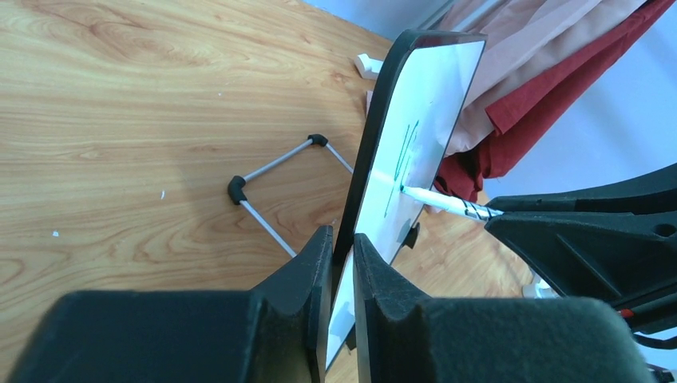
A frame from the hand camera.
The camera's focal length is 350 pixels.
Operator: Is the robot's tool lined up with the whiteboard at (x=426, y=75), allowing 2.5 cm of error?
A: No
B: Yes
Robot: A
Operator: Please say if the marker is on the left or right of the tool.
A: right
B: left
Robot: A
